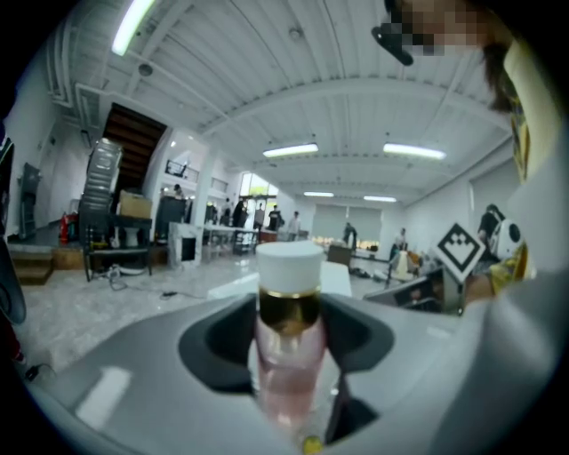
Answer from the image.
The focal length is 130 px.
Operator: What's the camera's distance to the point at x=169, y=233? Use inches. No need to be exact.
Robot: It's about 77 inches away.
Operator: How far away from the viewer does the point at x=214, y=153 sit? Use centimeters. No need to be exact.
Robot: Roughly 258 centimeters from the viewpoint.
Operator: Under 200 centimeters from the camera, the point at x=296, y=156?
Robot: No.
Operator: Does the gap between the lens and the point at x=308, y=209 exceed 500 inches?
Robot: No.
